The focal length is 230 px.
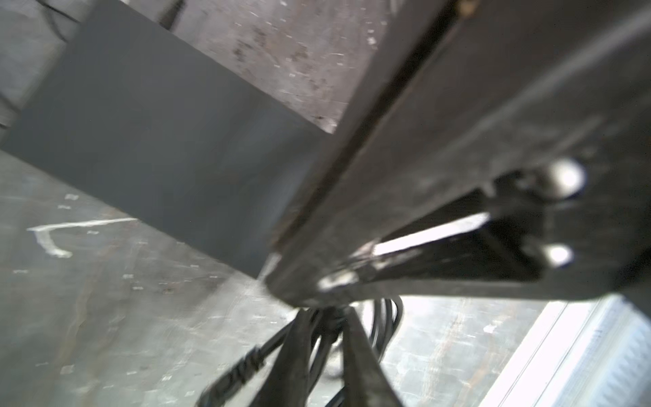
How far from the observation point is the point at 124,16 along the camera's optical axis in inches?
5.36

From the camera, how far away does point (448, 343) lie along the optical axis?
0.646 feet

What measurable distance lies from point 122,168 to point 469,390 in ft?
1.014

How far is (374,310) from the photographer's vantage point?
0.605ft

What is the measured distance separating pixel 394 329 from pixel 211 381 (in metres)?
0.142

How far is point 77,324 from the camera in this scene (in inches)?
5.87

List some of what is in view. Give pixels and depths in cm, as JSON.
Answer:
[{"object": "dark slab", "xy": [158, 141], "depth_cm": 13.8}]

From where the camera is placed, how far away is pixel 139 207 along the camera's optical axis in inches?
5.33

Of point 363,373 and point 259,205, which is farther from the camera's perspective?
point 259,205

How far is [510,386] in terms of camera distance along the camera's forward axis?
0.207m

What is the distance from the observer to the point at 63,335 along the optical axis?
14.8 centimetres

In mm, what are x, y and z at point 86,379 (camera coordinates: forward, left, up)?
(149, 155, -114)

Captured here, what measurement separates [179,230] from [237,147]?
59mm

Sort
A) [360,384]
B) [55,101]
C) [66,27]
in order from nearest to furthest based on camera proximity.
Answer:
[360,384] < [55,101] < [66,27]

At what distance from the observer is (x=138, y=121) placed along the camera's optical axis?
0.136 meters

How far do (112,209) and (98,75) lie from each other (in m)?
0.079

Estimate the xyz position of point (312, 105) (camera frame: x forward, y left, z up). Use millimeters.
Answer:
(181, 10, 65)

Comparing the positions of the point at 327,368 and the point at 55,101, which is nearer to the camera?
the point at 55,101
